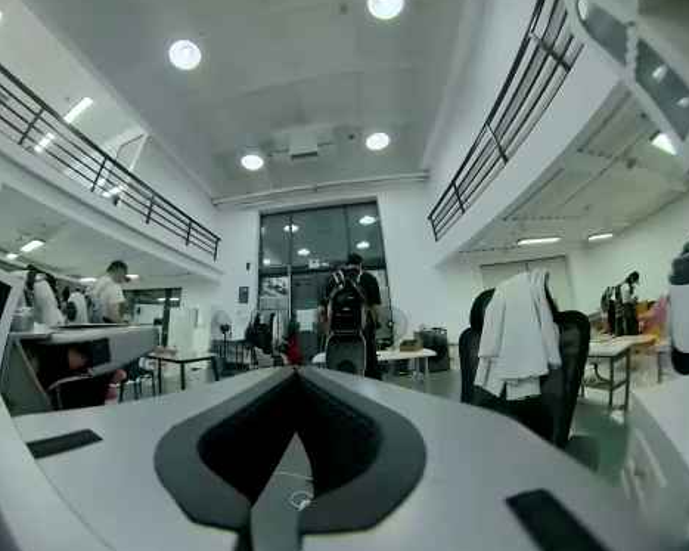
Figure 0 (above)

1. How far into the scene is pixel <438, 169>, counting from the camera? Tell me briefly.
Along the camera's viewing axis, pixel <438, 169> is 494 cm out.
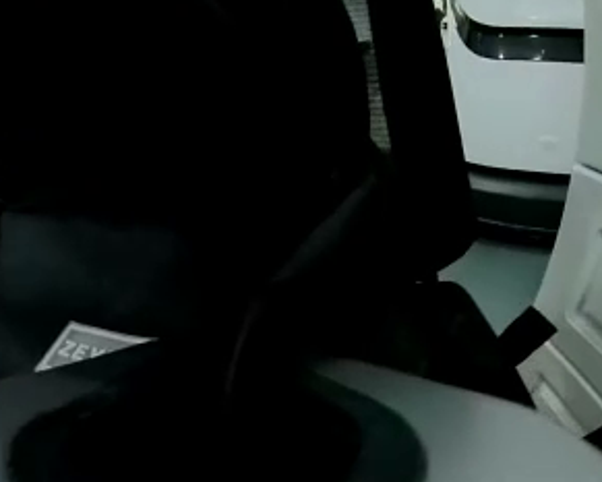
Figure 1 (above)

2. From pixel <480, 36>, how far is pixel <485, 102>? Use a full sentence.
A string stretched from pixel <480, 36> to pixel <485, 102> would measure 20 cm.
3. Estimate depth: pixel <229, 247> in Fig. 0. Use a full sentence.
The camera is separated from pixel <229, 247> in Fig. 0 by 559 cm.
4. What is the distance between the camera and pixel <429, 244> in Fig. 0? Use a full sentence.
Along the camera's viewing axis, pixel <429, 244> in Fig. 0 is 558 cm out.
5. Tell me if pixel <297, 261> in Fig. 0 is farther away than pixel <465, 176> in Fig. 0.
yep
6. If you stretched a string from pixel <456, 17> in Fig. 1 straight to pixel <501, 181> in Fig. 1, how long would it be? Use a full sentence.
Going straight from pixel <456, 17> in Fig. 1 to pixel <501, 181> in Fig. 1 covers 54 cm.
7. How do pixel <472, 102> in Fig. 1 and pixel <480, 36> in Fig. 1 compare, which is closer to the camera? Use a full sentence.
Of pixel <472, 102> in Fig. 1 and pixel <480, 36> in Fig. 1, the one in front from the camera's view is pixel <480, 36> in Fig. 1.
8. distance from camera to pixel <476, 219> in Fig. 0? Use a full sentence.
The distance from the camera to pixel <476, 219> in Fig. 0 is 366 cm.
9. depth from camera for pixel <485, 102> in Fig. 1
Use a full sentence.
Along the camera's viewing axis, pixel <485, 102> in Fig. 1 is 88 cm out.
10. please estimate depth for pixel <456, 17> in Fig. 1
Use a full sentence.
The distance from the camera to pixel <456, 17> in Fig. 1 is 81 cm.
